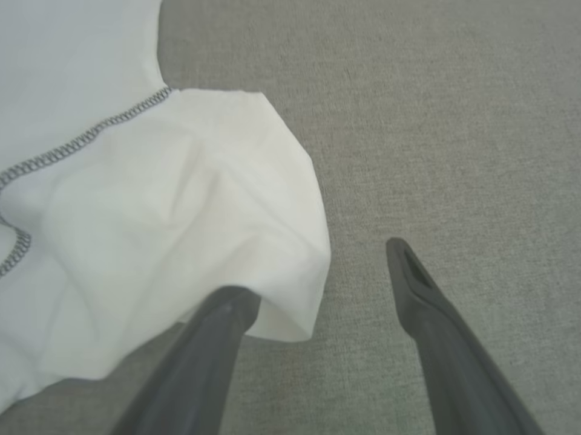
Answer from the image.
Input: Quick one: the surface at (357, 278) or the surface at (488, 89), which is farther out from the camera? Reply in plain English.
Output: Of the pair the surface at (488, 89) and the surface at (357, 278), the one farther out is the surface at (488, 89).
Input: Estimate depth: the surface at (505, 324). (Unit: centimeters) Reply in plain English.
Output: The z-distance from the camera to the surface at (505, 324) is 12.8 cm.
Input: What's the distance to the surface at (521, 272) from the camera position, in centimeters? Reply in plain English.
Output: Looking through the camera, the surface at (521, 272) is about 13.5 cm away.
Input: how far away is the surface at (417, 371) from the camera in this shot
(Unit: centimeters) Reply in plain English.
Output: The surface at (417, 371) lies at roughly 12.4 cm from the camera.
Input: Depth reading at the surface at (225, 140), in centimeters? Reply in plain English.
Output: The camera is separated from the surface at (225, 140) by 14.8 cm.
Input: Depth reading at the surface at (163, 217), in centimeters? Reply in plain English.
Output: Seen from the camera, the surface at (163, 217) lies at a depth of 13.2 cm.
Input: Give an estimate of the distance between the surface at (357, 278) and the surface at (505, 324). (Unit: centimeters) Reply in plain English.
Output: The surface at (505, 324) lies at a distance from the surface at (357, 278) of about 7.2 cm.
